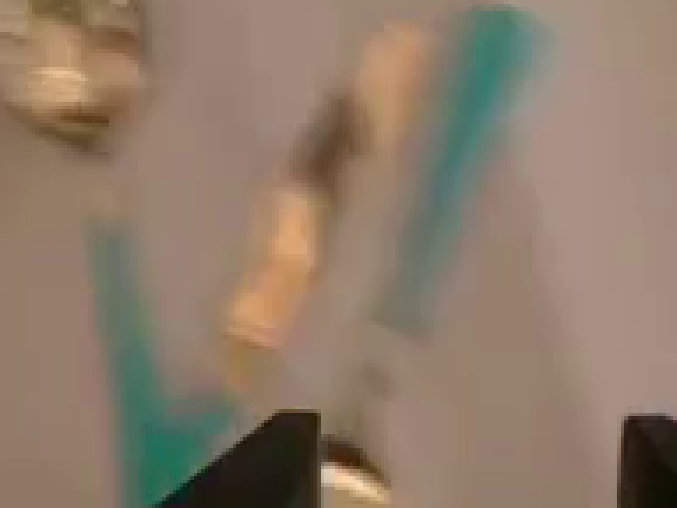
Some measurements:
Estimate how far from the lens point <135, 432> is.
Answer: 31.6cm
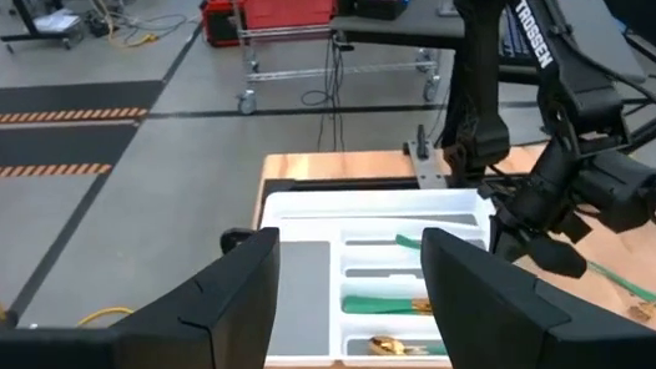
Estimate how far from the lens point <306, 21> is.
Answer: 237.1cm
